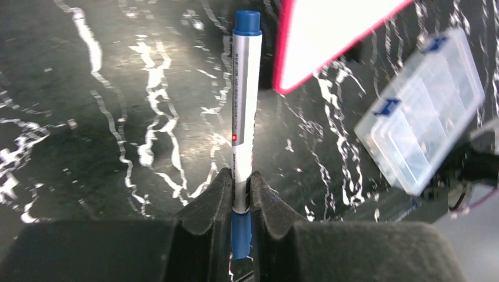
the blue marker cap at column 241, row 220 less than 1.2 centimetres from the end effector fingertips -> Nope.
